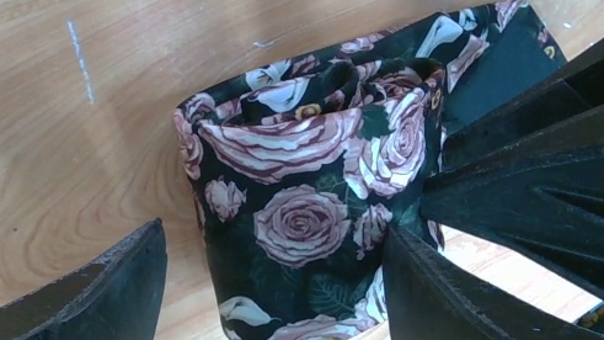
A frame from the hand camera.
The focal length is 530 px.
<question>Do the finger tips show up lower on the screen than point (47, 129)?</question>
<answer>yes</answer>
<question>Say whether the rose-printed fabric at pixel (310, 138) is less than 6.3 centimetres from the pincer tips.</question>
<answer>yes</answer>
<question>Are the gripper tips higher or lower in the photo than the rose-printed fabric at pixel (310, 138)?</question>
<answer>lower</answer>
